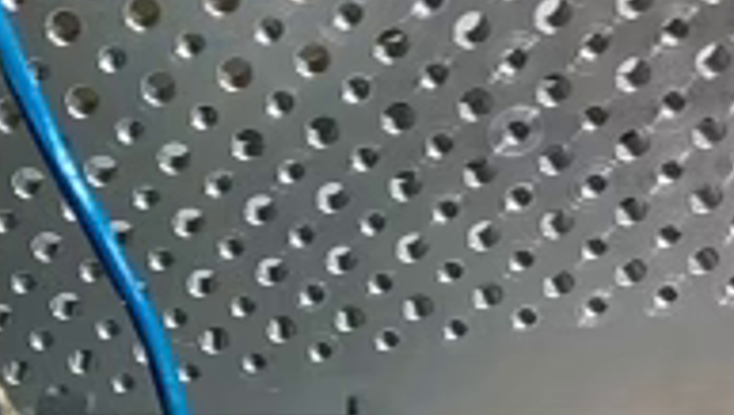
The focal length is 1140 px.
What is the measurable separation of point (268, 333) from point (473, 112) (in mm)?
87

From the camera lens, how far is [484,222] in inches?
13.09

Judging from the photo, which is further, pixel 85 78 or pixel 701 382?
pixel 701 382

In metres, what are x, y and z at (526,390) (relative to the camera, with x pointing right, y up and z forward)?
(0.048, -0.056, 0.357)

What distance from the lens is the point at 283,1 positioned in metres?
0.29

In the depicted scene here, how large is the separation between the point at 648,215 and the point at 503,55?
6.4 centimetres

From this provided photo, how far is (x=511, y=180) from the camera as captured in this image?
0.32m

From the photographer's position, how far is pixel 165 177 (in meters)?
0.31

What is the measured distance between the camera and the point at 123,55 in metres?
0.29

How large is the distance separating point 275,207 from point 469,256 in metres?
0.06

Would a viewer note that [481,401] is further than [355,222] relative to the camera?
Yes

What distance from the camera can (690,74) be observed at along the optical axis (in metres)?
0.31

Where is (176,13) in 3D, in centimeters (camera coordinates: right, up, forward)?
(-4.7, 4.8, 28.6)

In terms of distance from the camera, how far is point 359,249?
1.065 ft

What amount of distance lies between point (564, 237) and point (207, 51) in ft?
0.38

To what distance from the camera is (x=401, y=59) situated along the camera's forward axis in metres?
0.30

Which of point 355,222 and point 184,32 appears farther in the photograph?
point 355,222
